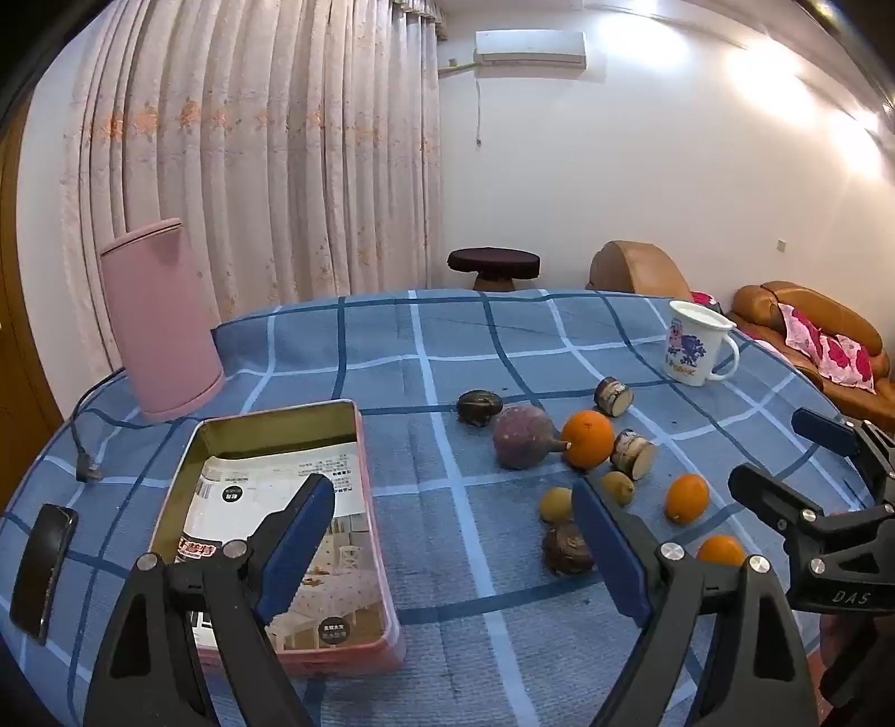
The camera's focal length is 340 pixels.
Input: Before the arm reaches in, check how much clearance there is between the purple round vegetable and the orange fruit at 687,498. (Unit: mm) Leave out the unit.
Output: 88
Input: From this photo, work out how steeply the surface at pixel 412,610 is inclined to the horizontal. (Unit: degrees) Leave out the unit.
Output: 0
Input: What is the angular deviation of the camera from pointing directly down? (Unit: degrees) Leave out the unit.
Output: 62
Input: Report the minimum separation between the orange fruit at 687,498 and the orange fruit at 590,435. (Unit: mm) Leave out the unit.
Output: 59
